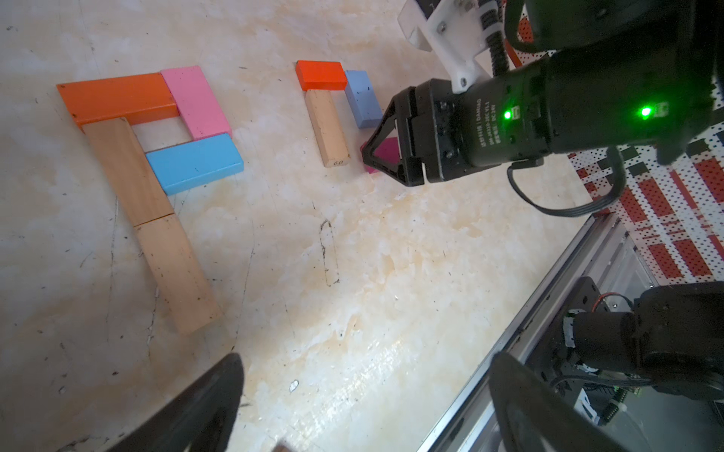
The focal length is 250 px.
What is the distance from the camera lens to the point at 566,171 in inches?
18.05

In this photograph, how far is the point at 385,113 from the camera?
0.214 metres

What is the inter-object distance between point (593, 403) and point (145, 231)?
1.628 ft

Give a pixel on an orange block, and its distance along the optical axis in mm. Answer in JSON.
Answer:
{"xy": [117, 98], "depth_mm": 182}

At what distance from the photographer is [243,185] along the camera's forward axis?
21.7 centimetres

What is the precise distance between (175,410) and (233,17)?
1.047ft

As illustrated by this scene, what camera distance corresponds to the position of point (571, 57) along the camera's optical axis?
128 mm

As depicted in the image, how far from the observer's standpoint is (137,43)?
0.212 m

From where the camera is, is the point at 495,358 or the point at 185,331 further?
the point at 185,331

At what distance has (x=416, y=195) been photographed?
0.970 feet

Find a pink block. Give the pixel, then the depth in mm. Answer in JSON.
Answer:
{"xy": [196, 102], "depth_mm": 204}

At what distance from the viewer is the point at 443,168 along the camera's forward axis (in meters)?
0.181

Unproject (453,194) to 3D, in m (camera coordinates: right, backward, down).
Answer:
(0.110, -0.322, -0.034)

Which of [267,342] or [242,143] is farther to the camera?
[242,143]

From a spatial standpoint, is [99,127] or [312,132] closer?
[99,127]

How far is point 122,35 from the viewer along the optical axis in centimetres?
20.9

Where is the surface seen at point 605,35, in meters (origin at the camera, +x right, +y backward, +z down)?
(0.097, -0.103, -0.071)

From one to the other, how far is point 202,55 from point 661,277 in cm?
78.5

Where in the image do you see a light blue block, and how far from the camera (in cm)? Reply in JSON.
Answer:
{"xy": [194, 162], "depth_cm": 19.2}

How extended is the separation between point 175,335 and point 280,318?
0.068 meters
